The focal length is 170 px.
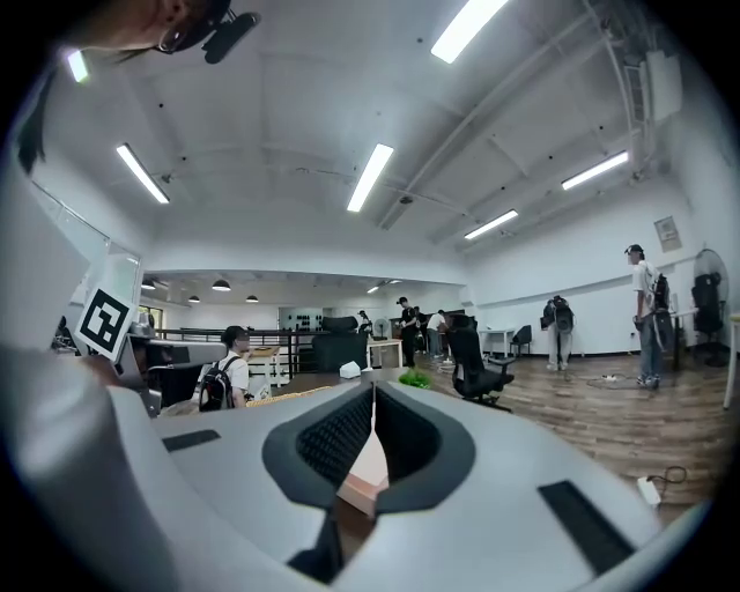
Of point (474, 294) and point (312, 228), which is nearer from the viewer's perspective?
point (312, 228)

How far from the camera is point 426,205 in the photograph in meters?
3.33

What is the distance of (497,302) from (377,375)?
436.7 centimetres

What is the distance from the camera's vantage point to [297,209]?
3.40 metres

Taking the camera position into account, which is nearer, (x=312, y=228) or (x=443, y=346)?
(x=312, y=228)

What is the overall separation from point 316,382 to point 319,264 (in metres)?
2.82

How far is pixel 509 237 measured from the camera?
3602 millimetres

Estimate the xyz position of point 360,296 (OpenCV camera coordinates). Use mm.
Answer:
(-462, -24, 5790)

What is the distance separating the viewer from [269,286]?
226.09 inches

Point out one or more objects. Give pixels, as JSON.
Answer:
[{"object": "folder", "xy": [365, 473]}]

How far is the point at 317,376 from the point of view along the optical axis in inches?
42.51

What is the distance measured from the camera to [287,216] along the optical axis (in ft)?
10.83

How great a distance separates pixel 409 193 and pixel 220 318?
7.52 meters

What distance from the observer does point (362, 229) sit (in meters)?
3.89

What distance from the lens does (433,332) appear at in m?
4.93

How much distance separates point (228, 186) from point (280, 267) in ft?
6.50

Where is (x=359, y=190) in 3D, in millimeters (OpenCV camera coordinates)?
(-196, -1396, 2062)
